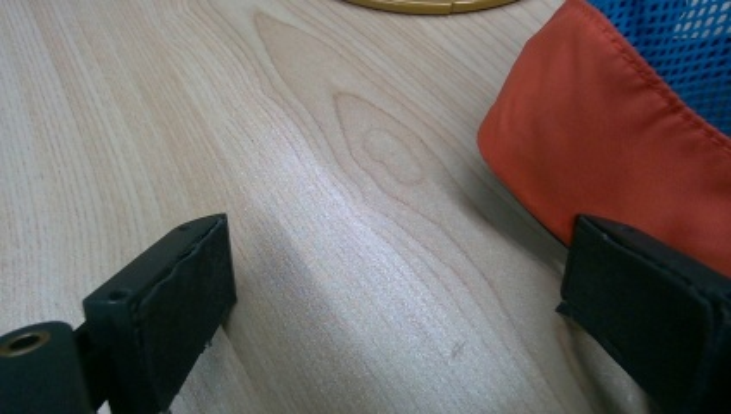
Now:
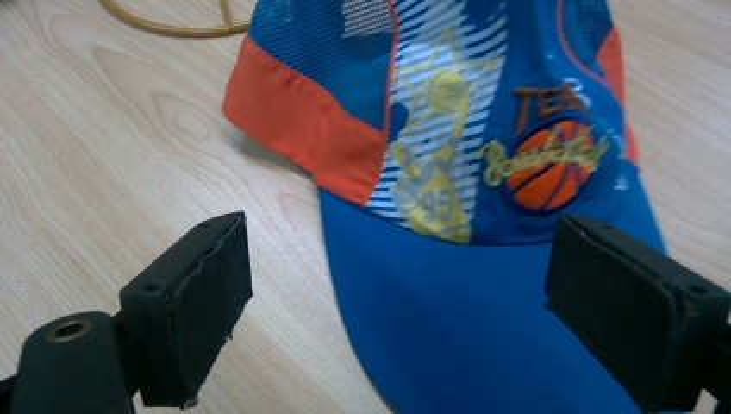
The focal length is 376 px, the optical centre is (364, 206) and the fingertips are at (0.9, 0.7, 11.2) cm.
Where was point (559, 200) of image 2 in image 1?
out of view
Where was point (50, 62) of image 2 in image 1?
[197, 29]
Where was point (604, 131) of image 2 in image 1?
out of view
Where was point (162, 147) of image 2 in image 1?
[345, 186]
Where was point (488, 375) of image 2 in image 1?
out of view
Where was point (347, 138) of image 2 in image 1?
out of view
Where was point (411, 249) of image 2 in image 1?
out of view
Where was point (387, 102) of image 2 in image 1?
out of view
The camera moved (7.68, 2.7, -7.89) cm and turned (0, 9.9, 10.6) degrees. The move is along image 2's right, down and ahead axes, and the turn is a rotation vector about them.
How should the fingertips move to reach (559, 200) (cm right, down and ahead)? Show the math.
Same point in image 1: out of view, so can't triangulate
Depth by eye ~ 12.5 cm
Right of the camera = (x - centre x) * depth / focal length = (559 - 364) * 12.5 / 376 = 6.5 cm
Down from the camera = (y - centre y) * depth / focal length = (200 - 206) * 12.5 / 376 = -0.2 cm
From the fingertips = (right, down, depth) - fingertips = (6.5, -0.2, 12.5) - (0.9, 0.7, 11.2) = (5.6, -0.9, 1.3) cm
Would closing now pinch that exact spot? no
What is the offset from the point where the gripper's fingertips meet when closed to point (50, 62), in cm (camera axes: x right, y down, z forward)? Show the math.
Same point in image 1: (197, 29)
Lens distortion: small, but the parallax is too slight for a reliable depth
Depth by eye ~ 21.4 cm
Right of the camera ~ -18.1 cm
Down from the camera ~ -8.3 cm
From the fingertips = (right, down, depth) - fingertips = (-18.1, -8.3, 21.4) - (0.9, 0.7, 11.2) = (-19.0, -9.0, 10.2) cm
Would closing now pinch that exact spot? no
